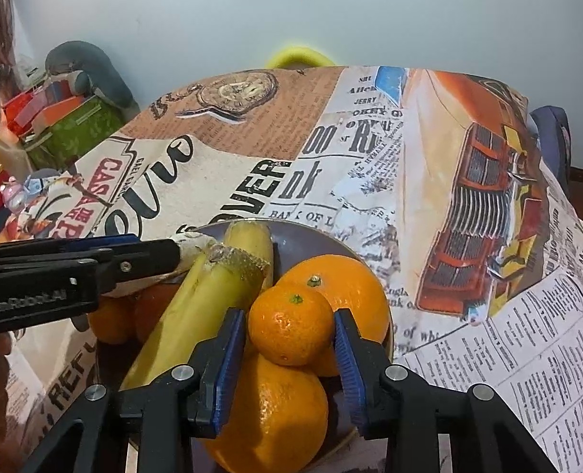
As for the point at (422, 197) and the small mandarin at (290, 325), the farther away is the point at (422, 197).
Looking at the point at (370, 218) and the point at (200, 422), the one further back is the point at (370, 218).
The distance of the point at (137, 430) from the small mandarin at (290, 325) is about 64 mm.
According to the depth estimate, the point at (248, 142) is 363 mm from the camera.
